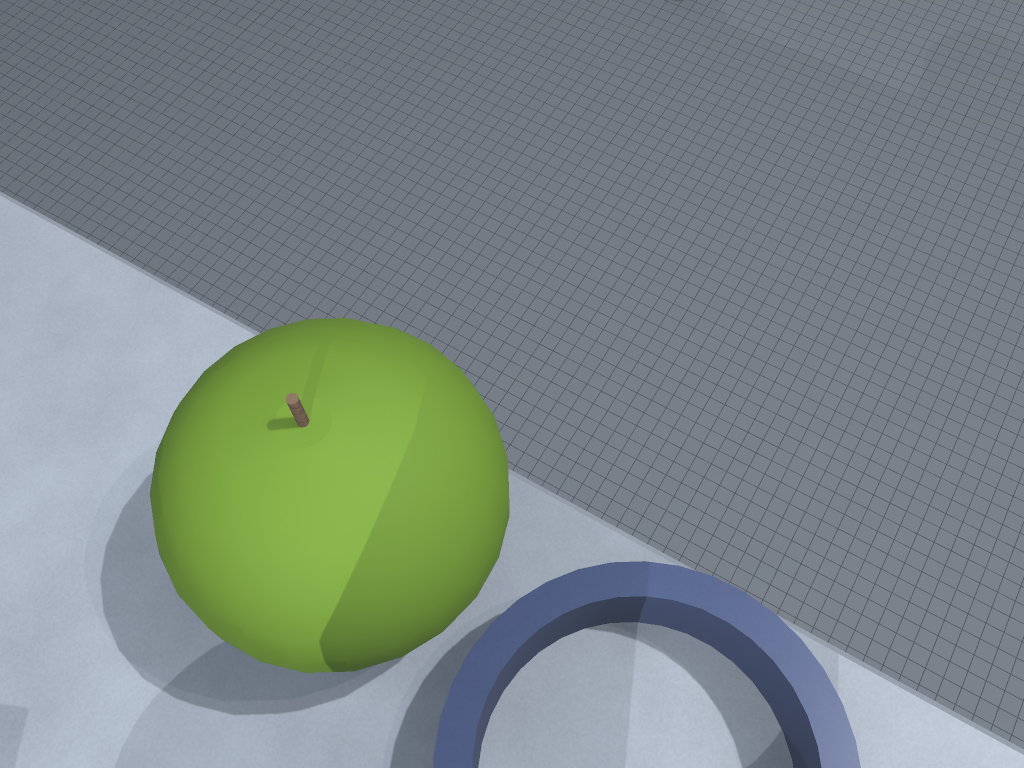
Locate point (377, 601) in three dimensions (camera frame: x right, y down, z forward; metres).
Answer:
(-0.027, 0.044, 0.197)

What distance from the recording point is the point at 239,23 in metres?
1.239

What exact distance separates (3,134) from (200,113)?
0.761 feet

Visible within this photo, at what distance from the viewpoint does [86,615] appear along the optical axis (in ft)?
0.839

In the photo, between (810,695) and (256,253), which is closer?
(810,695)

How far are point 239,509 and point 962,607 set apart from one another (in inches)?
33.00

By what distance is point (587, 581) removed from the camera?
0.764 feet

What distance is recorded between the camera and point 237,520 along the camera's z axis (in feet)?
0.632

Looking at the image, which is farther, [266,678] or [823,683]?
[266,678]

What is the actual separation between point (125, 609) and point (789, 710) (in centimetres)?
16.9

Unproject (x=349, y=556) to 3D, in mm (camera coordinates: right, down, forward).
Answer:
(-32, 34, 192)

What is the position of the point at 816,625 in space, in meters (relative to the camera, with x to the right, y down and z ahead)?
(0.270, 0.214, 0.869)

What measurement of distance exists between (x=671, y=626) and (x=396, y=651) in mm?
76

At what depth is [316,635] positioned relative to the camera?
7.82 inches

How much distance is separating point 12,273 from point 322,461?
0.172 meters

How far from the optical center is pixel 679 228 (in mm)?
1076

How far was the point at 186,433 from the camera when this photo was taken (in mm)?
204

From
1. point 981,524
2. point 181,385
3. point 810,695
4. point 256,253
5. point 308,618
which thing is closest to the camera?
point 308,618

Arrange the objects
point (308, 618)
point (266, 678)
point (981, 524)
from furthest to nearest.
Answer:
1. point (981, 524)
2. point (266, 678)
3. point (308, 618)

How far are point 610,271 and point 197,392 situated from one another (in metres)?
0.866

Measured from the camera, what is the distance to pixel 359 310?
1.034m

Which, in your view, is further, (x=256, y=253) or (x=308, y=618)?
(x=256, y=253)

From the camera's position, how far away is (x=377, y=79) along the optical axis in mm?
1189
